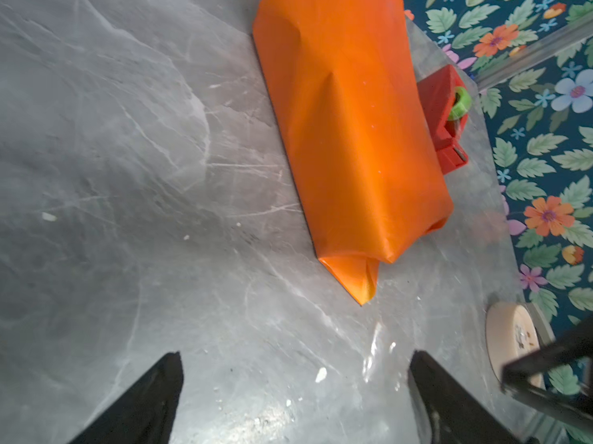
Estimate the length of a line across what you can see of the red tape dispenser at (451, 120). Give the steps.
Physical span ≈ 14.8 cm
Opposite edges: (436, 71), (465, 165)
Span in the image = √((465 - 436)² + (165 - 71)²) = 98 px
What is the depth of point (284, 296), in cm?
22.0
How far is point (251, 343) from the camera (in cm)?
19.5
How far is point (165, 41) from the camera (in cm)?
20.0
